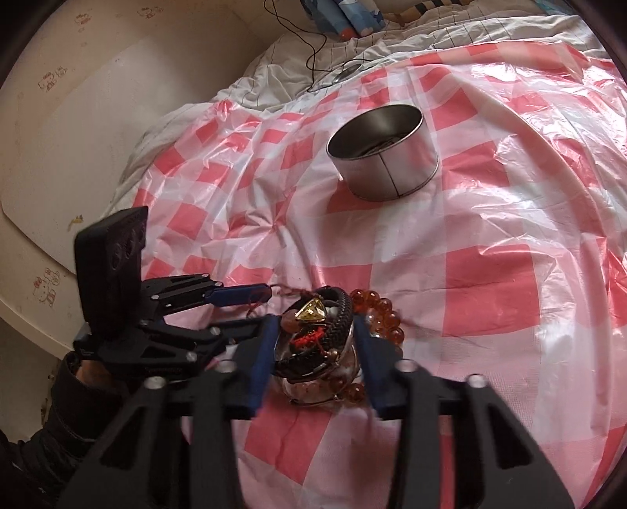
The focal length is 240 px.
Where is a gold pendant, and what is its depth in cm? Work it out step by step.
Position in the image: (312, 313)
Opposite edges: (303, 321), (323, 305)
Apparent span = sqrt((323 - 303)**2 + (321 - 305)**2) = 26 px
True span ~ 1.7 cm
Depth = focal length * true span / apparent span = 240 * 1.7 / 26 = 15.7 cm
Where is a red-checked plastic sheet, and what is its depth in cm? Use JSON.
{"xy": [499, 264], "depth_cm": 10.9}
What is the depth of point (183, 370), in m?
0.117
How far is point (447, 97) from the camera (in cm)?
21.2
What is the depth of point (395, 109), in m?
0.200
